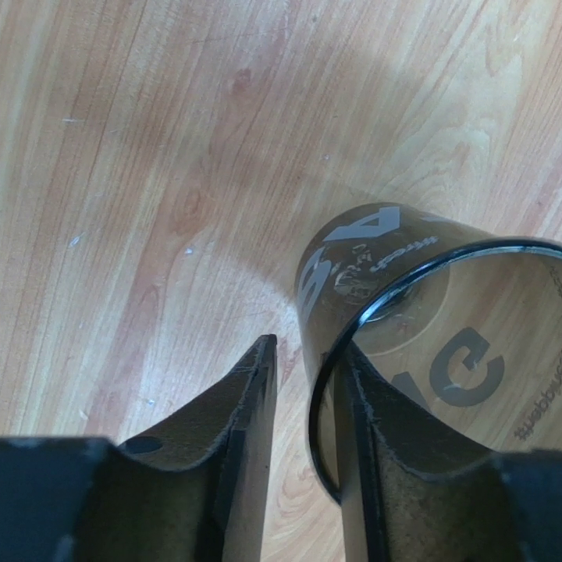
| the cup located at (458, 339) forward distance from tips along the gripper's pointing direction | 26 mm |
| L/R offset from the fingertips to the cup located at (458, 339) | 57 mm to the right |
